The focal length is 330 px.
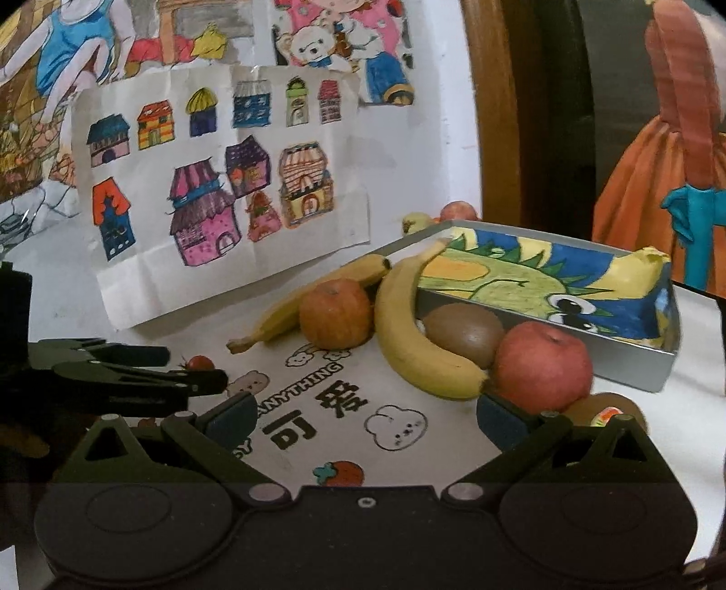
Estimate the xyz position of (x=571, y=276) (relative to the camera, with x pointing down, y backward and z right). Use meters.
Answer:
(-0.047, -0.379, 0.263)

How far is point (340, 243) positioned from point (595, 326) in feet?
1.132

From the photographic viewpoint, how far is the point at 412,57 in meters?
0.456

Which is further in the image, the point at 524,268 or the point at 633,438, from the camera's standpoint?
the point at 524,268

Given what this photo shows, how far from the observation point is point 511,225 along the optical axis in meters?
0.559

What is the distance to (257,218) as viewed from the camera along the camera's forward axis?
37.4 cm

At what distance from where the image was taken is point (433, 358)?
0.775 ft

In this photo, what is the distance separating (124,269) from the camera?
28.8 centimetres

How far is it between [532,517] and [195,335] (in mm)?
387

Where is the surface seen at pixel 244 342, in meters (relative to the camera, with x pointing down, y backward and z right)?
(0.025, -0.279, -0.104)

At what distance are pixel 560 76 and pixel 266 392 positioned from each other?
795mm

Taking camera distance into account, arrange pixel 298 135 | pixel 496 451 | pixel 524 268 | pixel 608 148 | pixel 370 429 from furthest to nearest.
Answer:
1. pixel 608 148
2. pixel 524 268
3. pixel 298 135
4. pixel 370 429
5. pixel 496 451

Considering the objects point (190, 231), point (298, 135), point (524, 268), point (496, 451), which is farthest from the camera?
point (524, 268)

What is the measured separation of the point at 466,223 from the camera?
526 mm

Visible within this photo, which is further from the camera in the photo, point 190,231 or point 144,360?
point 190,231

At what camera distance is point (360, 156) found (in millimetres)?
456

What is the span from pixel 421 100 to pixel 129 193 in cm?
47.7

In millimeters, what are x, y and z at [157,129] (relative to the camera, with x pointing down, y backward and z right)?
(-188, -262, -214)

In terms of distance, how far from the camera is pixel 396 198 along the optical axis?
1.740ft

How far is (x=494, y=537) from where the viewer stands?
4.2cm

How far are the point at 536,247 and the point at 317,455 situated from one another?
418 mm

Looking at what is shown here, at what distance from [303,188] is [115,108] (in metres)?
0.256

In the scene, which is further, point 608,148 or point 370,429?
point 608,148
